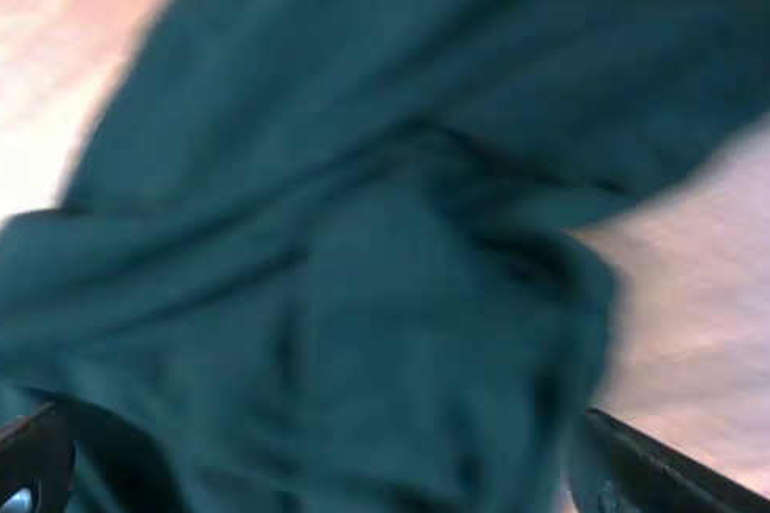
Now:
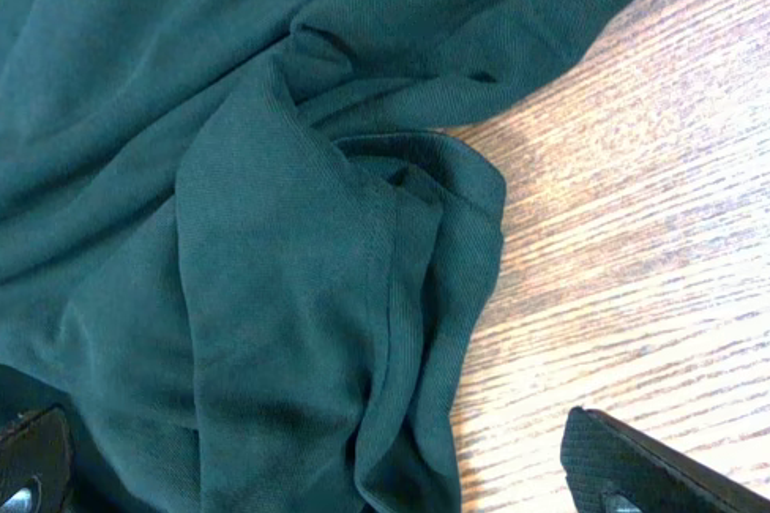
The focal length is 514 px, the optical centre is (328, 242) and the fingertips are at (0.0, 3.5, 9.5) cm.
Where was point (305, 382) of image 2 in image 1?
[417, 465]
